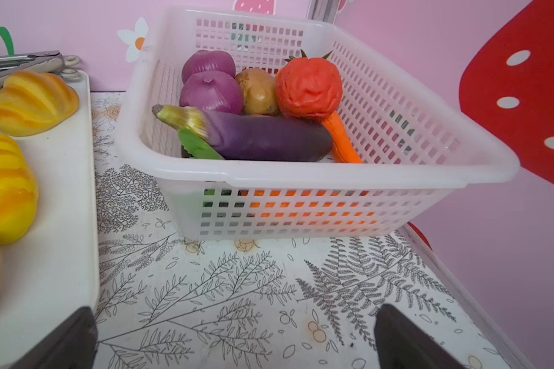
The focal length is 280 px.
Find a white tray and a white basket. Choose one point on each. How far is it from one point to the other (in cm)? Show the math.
White tray: at (62, 220), depth ≈ 22.5 cm
White basket: at (317, 177), depth ≈ 15.1 cm
Offset across the image ≈ 18.4 cm
Depth offset = 22.5 - 15.1 = 7.4 cm
Distance = sqrt(offset across the image^2 + depth offset^2) = sqrt(18.4^2 + 7.4^2) = 19.8 cm
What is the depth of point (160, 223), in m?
0.244
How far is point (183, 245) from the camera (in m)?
0.230
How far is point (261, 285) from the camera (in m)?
0.213
